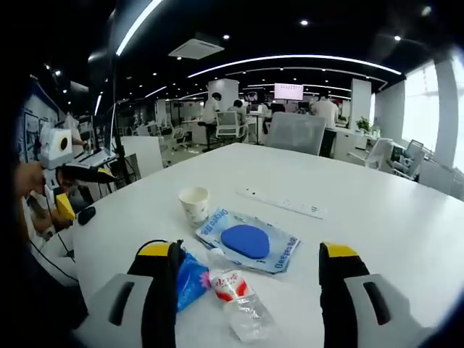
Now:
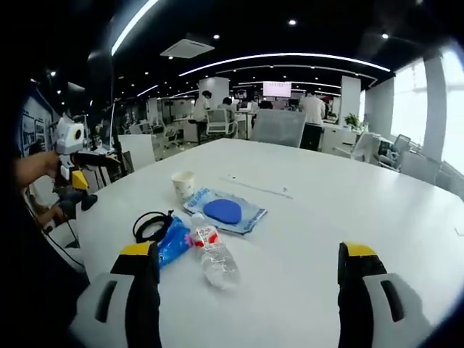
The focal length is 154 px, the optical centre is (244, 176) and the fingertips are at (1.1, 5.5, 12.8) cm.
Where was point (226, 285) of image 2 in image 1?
[259, 341]
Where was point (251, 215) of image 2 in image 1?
[282, 247]
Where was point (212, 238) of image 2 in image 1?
[240, 289]
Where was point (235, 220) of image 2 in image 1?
[262, 254]
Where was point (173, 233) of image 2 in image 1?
[186, 274]
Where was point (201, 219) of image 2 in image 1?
[221, 256]
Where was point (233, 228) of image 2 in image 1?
[261, 265]
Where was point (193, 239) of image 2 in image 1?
[213, 287]
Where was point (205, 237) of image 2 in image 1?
[231, 288]
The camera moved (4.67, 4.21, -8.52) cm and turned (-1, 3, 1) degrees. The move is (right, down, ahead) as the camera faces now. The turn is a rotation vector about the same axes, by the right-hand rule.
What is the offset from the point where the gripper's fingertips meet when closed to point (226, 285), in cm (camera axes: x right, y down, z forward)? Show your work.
Same point in image 1: (259, 341)
Lens distortion: too large to triangulate
Estimated depth ~ 21.7 cm
Right of the camera ~ -3.1 cm
Down from the camera ~ 18.8 cm
From the fingertips = (right, down, depth) - fingertips = (-3.1, 18.8, 21.7) - (1.1, 5.5, 12.8) = (-4.2, 13.3, 8.9) cm
Between the fingers? no
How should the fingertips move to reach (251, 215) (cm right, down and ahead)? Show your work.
Same point in image 1: (282, 247)
Lens distortion: too large to triangulate
Estimated depth ~ 37.8 cm
Right of the camera ~ 1.9 cm
Down from the camera ~ 9.7 cm
From the fingertips = (right, down, depth) - fingertips = (1.9, 9.7, 37.8) - (1.1, 5.5, 12.8) = (0.8, 4.2, 25.0) cm
Between the fingers? no
